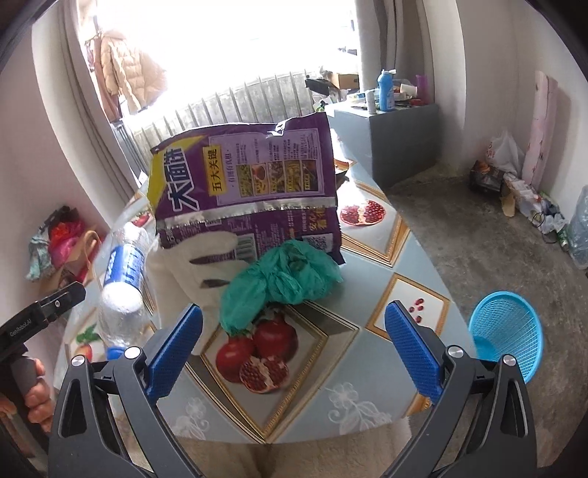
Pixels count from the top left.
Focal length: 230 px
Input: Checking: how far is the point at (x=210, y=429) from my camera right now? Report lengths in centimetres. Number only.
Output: 14.1
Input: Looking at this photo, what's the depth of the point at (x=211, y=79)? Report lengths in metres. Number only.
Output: 1.660
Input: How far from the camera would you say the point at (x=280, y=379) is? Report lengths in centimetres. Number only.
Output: 16.9
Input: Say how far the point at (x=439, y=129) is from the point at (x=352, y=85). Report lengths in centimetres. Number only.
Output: 67.1
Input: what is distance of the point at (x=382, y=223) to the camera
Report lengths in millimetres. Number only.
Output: 265
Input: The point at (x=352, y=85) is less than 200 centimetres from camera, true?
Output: Yes
